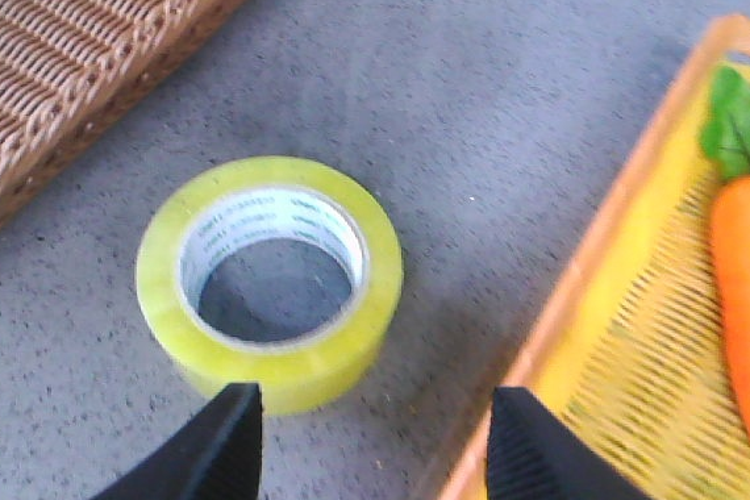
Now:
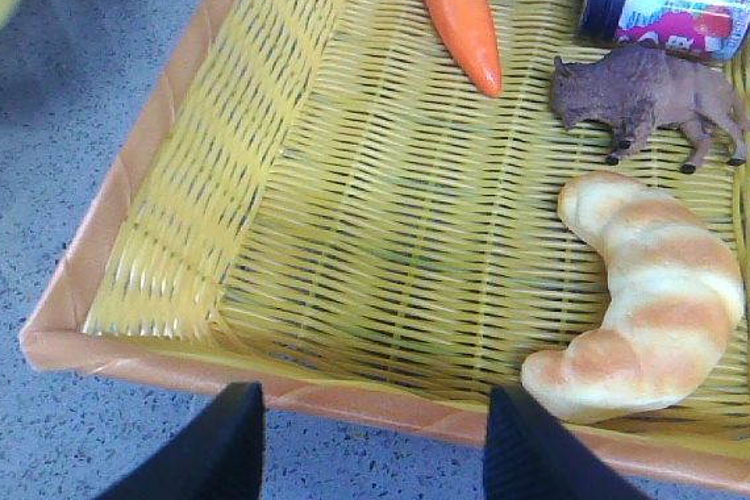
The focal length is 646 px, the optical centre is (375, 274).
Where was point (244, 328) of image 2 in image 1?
out of view
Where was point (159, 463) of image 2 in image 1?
on the gripper
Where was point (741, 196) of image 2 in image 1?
out of view
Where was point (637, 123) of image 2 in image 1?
out of view
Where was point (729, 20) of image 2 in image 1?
out of view
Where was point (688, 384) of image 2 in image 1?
out of view
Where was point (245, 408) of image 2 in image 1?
on the gripper
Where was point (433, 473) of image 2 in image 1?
out of view
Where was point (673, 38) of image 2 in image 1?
out of view
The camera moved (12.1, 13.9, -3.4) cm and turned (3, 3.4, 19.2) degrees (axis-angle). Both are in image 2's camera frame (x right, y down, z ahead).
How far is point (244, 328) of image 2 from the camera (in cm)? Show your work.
Same point in image 1: out of view, so can't triangulate
Depth ≈ 27.6 cm
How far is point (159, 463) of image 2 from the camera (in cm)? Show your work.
Same point in image 1: it moves with the camera, so can't triangulate
Depth ≈ 8.5 cm
